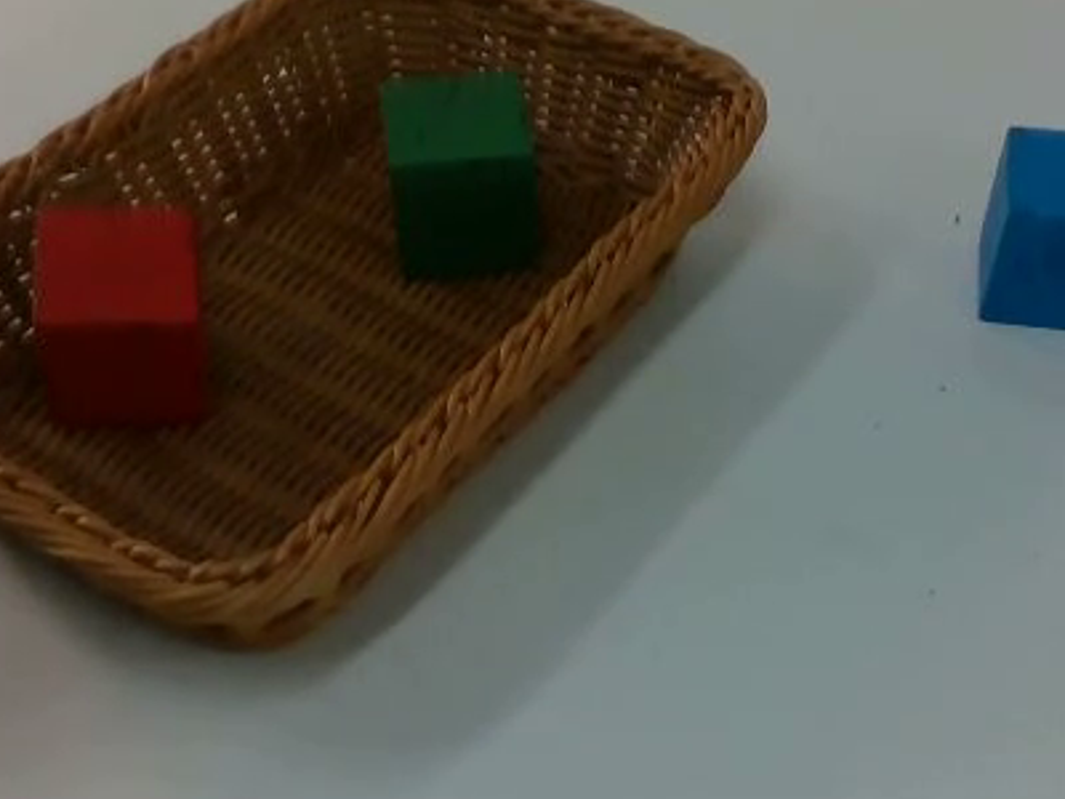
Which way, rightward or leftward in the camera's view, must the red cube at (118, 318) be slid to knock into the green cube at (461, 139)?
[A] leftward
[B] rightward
[B]
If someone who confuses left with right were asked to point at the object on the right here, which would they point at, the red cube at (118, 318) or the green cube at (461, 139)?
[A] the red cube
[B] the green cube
[A]
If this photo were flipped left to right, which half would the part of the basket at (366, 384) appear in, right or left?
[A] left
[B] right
[B]
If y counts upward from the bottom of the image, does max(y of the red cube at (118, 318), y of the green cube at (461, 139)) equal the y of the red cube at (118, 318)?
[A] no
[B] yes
[A]
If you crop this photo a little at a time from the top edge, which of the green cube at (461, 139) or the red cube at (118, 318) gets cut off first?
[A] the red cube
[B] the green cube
[B]
